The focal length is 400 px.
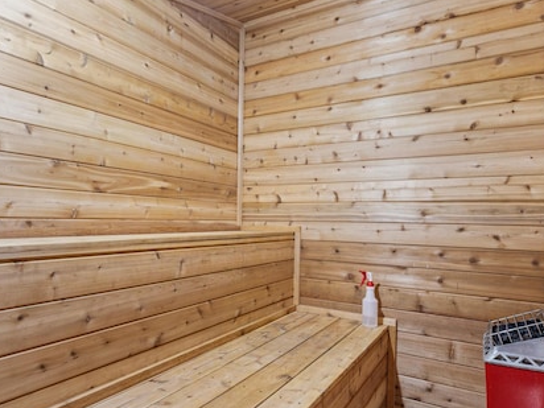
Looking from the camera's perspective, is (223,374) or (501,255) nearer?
(223,374)

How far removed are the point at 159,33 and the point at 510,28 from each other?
1927mm

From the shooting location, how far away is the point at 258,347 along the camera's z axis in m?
1.99

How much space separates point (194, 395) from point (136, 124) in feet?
4.74

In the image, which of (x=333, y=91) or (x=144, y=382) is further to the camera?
(x=333, y=91)

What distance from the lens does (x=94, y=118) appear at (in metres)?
1.93

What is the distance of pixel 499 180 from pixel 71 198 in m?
2.20

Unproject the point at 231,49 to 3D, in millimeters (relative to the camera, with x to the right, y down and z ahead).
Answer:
(-309, -1142, 2964)

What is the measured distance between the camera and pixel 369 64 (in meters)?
2.59

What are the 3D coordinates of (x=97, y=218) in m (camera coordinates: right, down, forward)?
(-0.88, 0.07, 1.92)

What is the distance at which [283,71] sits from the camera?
289cm

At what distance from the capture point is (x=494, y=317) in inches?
87.4

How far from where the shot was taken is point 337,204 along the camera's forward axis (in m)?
2.66

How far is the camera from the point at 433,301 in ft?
7.79

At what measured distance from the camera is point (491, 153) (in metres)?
2.27

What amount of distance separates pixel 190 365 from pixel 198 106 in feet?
5.40

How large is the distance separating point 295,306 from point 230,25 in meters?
2.09

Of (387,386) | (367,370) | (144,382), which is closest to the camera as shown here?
(144,382)

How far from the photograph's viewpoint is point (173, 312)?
175 cm

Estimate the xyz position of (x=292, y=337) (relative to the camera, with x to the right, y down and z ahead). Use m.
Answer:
(0.11, 0.74, 2.18)

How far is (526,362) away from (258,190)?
6.17ft

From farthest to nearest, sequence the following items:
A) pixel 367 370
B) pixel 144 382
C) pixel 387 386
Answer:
1. pixel 387 386
2. pixel 367 370
3. pixel 144 382

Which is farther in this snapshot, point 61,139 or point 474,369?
point 474,369
